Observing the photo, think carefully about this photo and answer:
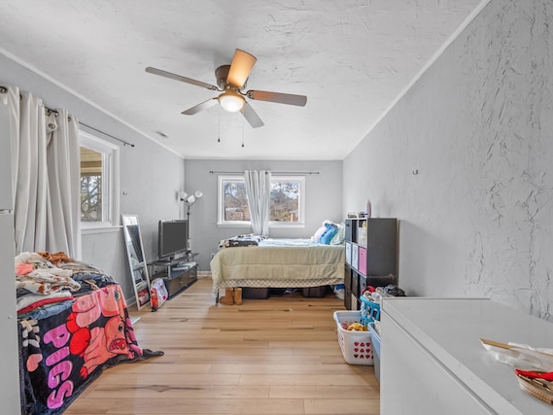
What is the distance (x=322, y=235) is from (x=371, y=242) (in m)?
1.70

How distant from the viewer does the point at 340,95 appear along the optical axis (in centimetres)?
242

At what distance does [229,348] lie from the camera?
2320 mm

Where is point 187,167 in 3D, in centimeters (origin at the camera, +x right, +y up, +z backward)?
(-179, 80, -531)

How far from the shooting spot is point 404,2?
1.33 metres

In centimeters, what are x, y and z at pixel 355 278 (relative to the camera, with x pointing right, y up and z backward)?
(91, -81, -297)

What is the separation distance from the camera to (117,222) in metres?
3.18

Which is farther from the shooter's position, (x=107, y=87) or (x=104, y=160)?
(x=104, y=160)

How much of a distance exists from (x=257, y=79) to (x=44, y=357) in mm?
2320

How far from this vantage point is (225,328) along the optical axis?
2712 mm

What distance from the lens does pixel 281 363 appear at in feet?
6.84

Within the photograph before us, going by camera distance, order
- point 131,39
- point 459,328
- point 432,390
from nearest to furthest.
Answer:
point 432,390 < point 459,328 < point 131,39

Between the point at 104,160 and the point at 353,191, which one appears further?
the point at 353,191

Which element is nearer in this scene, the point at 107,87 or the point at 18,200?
the point at 18,200

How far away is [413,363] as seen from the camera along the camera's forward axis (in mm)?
837

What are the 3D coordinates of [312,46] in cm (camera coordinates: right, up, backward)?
(24, 106, -171)

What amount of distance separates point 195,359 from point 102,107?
8.82ft

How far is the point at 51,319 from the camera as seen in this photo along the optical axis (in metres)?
1.58

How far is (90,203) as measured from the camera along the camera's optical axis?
2.93 meters

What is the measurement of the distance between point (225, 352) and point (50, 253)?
1629 millimetres

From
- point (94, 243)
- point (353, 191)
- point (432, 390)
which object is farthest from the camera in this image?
point (353, 191)

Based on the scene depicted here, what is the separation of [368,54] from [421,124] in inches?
25.9

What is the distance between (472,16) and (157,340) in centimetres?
331
